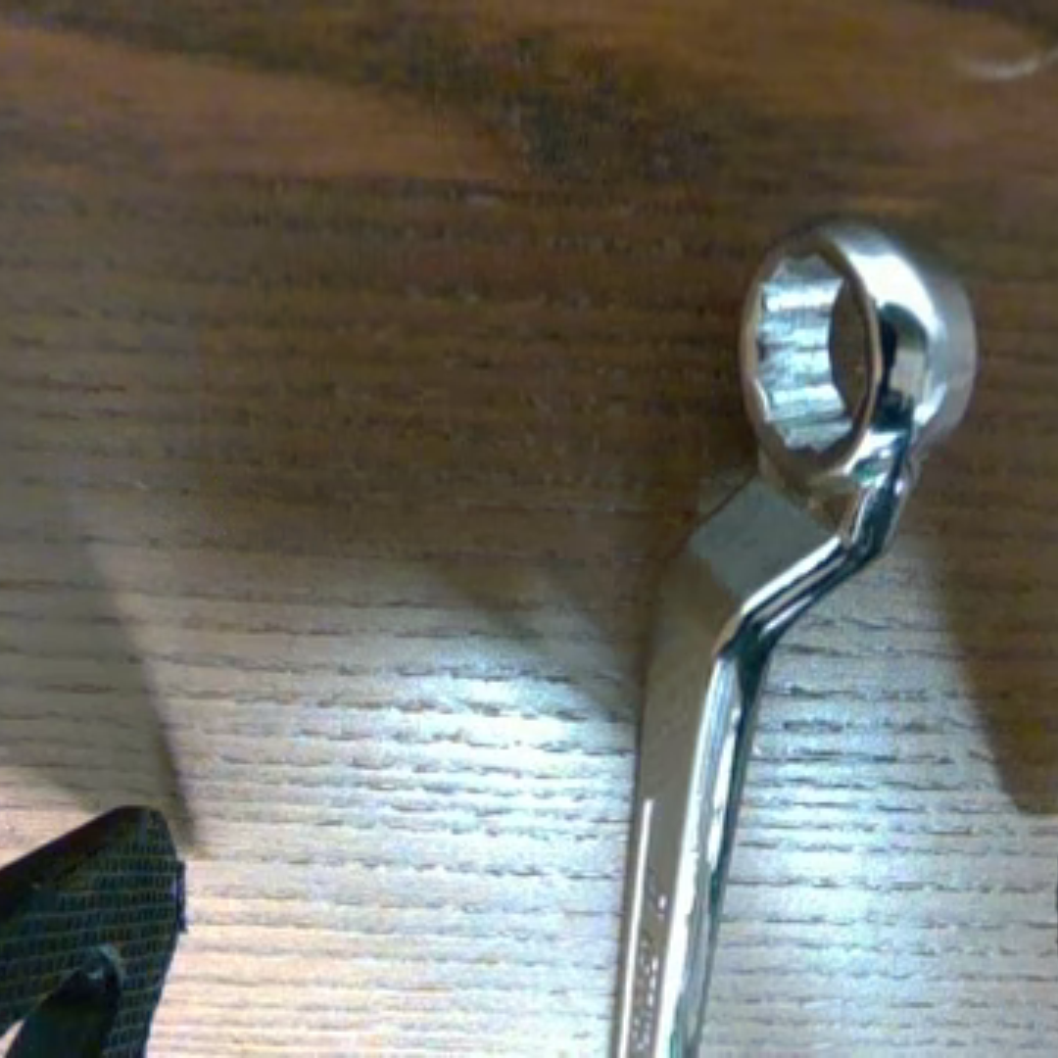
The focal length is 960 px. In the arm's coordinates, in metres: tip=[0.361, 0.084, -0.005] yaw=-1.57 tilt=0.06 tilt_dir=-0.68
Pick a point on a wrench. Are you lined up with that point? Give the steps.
Wrench: at (712, 706)
Spot straight below the gripper: (612, 820)
Error right in the image ≈ 0.009 m
Error up in the image ≈ 0.017 m
Image right, in the arm's axes = (cos(yaw), sin(yaw)) = (cos(-1.57), sin(-1.57)) = (0.001, -1.000)
Image up, in the arm's axes = (-sin(yaw), cos(yaw)) = (1.000, 0.001)
Move = error right × image right + error up × image up = 0.009 × (0.001, -1.000) + 0.017 × (1.000, 0.001) = (0.017, -0.009) m
Target = tip + move = (0.361, 0.084) + (0.017, -0.009) = (0.378, 0.075) m
Distance to move = √(0.017² + (-0.009)²) = 0.019 m
Lined up (within 0.02 m)? 0.019 < 0.02, so yes
